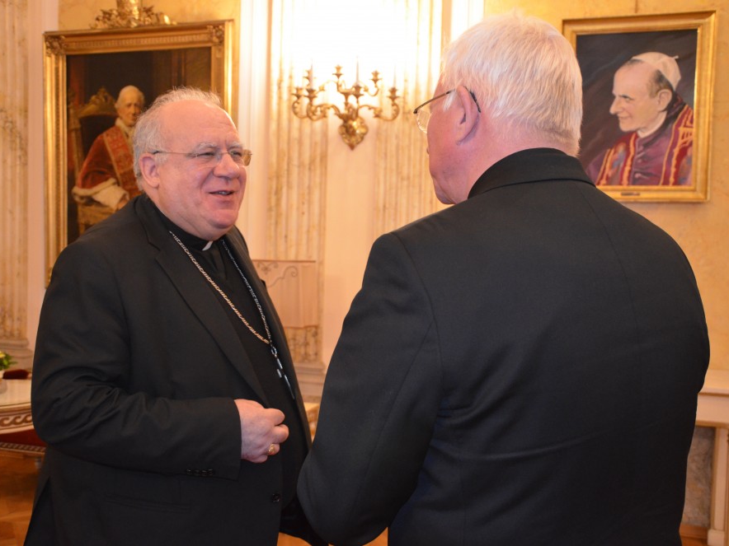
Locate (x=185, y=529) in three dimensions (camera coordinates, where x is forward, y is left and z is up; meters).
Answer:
(2.12, 0.52, -0.74)

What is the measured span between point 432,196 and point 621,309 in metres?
4.55

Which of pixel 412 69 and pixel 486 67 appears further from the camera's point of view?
pixel 412 69

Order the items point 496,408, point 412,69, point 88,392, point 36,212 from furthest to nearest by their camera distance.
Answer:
point 36,212
point 412,69
point 88,392
point 496,408

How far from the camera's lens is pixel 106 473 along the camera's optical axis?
7.08 ft

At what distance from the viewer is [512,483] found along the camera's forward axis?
1.26 m

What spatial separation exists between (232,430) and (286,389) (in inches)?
16.9

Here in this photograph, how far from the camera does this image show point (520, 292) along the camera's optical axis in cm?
124

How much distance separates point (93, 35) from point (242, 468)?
561 cm

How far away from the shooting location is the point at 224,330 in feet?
7.39

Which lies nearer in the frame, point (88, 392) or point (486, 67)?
point (486, 67)

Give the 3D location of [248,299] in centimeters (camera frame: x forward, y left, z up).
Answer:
(262, 41, -9)

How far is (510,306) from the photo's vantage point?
123 cm

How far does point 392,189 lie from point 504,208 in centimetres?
453

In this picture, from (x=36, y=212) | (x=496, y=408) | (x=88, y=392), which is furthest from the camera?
(x=36, y=212)

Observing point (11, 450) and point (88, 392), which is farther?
point (11, 450)

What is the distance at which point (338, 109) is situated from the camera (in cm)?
580

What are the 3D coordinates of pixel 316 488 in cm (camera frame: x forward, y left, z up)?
(134, 9, -39)

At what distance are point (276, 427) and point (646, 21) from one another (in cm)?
443

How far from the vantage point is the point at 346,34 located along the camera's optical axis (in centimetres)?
578

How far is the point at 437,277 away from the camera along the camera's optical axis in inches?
48.5

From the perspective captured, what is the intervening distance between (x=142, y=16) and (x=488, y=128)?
592 centimetres

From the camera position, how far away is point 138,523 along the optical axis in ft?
6.90
